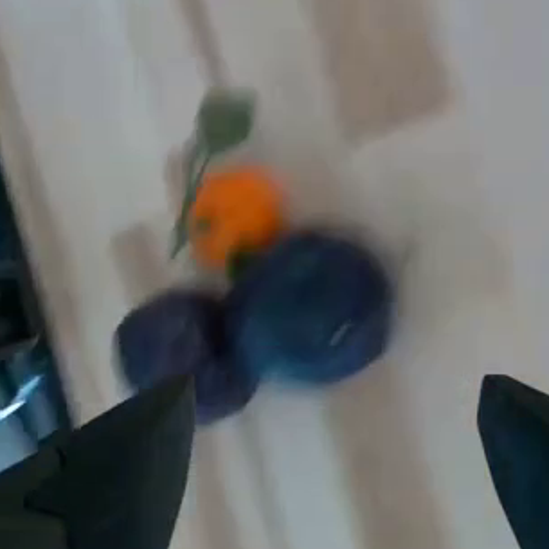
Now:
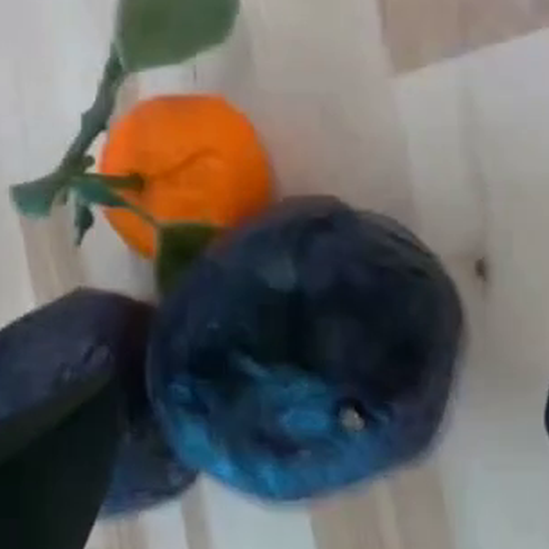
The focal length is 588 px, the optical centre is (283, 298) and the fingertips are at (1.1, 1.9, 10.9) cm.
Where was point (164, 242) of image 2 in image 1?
[229, 254]
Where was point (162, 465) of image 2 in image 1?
[232, 387]
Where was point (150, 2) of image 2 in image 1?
[212, 129]
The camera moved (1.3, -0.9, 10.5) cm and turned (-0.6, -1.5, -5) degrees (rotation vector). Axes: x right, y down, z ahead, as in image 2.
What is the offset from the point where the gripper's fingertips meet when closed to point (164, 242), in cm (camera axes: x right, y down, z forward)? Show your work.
In image 1: (229, 254)
Lens distortion: small
With the camera's turn undone = (229, 254) rotated by (0.6, 1.5, 5) degrees = (249, 244)
Disparity in x = 249 - 164 = 85 px
Pixels from centre = 249 - 283 = -34 px
Depth = (focal length × move right - pixels from centre × move ahead) / disparity = (588 × 1.3 - (-34) × 10.5) / 85 = (764.4 - (-357)) / 85 = 1121.4 / 85 = 13.2 cm
Right of the camera = (x - centre x) × depth / focal length = (164 - 283) × 13.2 / 588 = -2.7 cm
Down from the camera = (y - centre y) × depth / focal length = (242 - 298) × 13.2 / 588 = -1.3 cm
From the fingertips = (right, down, depth) - fingertips = (-2.7, -1.3, 13.2) - (1.1, 1.9, 10.9) = (-3.8, -3.2, 2.3) cm
Between the fingers? no
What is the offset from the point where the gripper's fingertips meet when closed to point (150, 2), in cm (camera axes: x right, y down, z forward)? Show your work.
In image 1: (212, 129)
Lens distortion: small
With the camera's turn undone = (212, 129) rotated by (0.6, 1.5, 5) degrees = (243, 118)
Disparity in y = 118 - 2 = 116 px
Pixels from centre = 118 - 298 = -180 px
Depth = (focal length × move down - pixels from centre × move ahead) / disparity = (588 × (-0.9) - (-180) × 10.5) / 116 = (-529.2 - (-1890)) / 116 = 1360.8 / 116 = 11.7 cm
Right of the camera = (x - centre x) × depth / focal length = (150 - 283) × 11.7 / 588 = -2.6 cm
Down from the camera = (y - centre y) × depth / focal length = (2 - 298) × 11.7 / 588 = -5.9 cm
From the fingertips = (right, down, depth) - fingertips = (-2.6, -5.9, 11.7) - (1.1, 1.9, 10.9) = (-3.7, -7.8, 0.8) cm
Between the fingers? no
